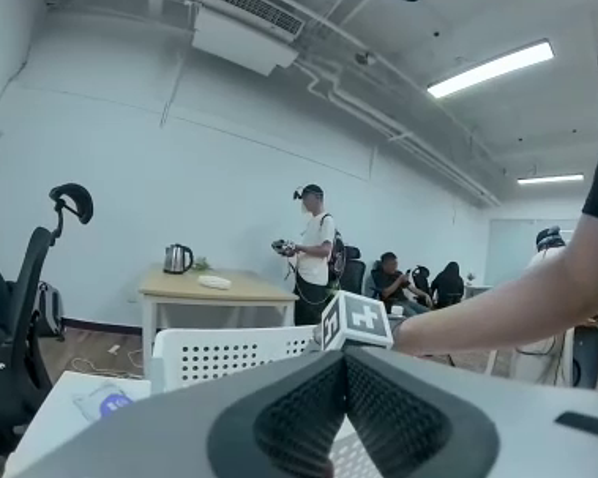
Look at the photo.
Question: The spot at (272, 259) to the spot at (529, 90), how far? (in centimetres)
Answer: ~424.8 cm.

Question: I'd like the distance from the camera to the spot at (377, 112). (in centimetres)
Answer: ~249.8 cm.

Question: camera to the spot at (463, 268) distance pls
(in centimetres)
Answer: ~459.0 cm.

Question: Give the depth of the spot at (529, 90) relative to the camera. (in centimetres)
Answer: ~203.9 cm.

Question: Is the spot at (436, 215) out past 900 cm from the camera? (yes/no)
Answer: No.

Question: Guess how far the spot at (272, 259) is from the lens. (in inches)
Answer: ~108.8 in.

